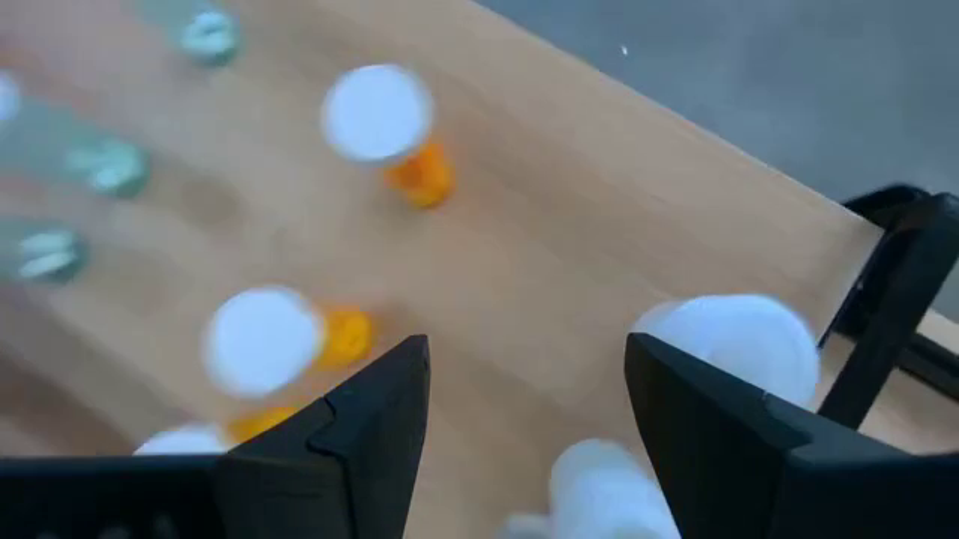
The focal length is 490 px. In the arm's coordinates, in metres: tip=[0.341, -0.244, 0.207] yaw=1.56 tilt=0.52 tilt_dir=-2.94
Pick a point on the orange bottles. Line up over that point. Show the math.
Orange bottles: pixel (381, 128)
Where the gripper would land: (539, 348)
Offset right in the picture ≈ -0.040 m
Offset up in the picture ≈ 0.057 m
Picture right, in the arm's axes = (cos(yaw), sin(yaw)) = (cos(1.56), sin(1.56)) = (0.011, 1.000)
Picture up, in the arm's axes = (-sin(yaw), cos(yaw)) = (-1.000, 0.011)
Move = offset right × picture right + offset up × picture up = -0.040 × (0.011, 1.000) + 0.057 × (-1.000, 0.011) = (-0.057, -0.039) m
Target = tip + move = (0.341, -0.244) + (-0.057, -0.039) = (0.284, -0.283) m
Distance to move = √((-0.057)² + (-0.039)²) = 0.069 m
Lined up before moving (within 0.02 m)? 0.069 ≥ 0.02, so no
